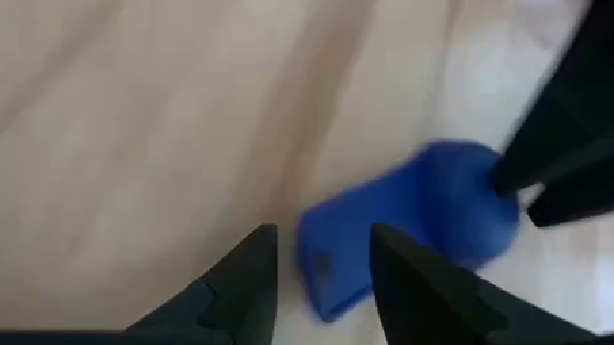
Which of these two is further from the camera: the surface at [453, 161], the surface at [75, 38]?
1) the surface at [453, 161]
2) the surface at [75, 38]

1

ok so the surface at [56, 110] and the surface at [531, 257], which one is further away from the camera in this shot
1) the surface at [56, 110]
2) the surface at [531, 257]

2

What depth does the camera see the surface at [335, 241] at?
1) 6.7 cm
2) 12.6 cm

2

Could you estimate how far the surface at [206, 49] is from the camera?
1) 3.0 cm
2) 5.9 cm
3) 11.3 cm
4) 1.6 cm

3

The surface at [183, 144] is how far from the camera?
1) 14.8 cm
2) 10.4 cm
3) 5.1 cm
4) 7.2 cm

2

